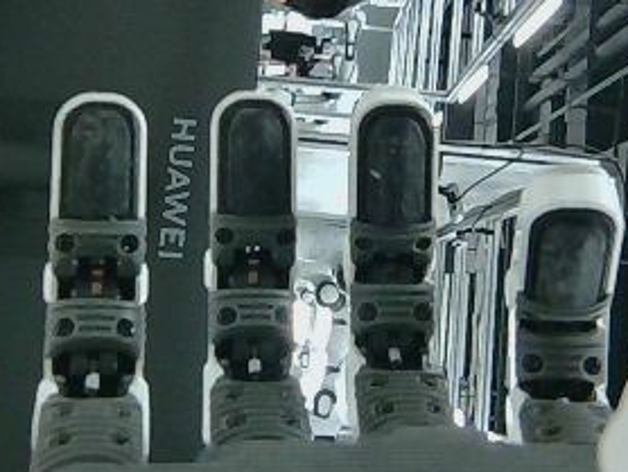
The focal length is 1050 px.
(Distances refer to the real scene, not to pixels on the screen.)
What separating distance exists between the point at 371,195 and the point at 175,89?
58.2 cm

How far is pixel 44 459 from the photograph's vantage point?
0.179 metres

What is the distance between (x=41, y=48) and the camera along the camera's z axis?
0.793 metres

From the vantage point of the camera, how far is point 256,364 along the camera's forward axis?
0.683 ft

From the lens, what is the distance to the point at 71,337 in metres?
0.198

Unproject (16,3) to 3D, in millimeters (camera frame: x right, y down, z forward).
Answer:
(-232, -181, 803)

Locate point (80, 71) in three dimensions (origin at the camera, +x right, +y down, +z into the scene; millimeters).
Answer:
(-177, -125, 785)

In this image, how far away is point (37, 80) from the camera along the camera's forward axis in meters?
0.790

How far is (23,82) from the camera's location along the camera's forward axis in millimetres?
791

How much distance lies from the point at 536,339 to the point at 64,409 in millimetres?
86

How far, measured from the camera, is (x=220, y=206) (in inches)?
8.42

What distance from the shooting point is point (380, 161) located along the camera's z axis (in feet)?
0.698

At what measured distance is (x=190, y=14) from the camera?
2.556 ft

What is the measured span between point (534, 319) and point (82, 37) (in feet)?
2.146

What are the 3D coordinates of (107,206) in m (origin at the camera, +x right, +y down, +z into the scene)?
(-0.040, -0.006, 0.202)
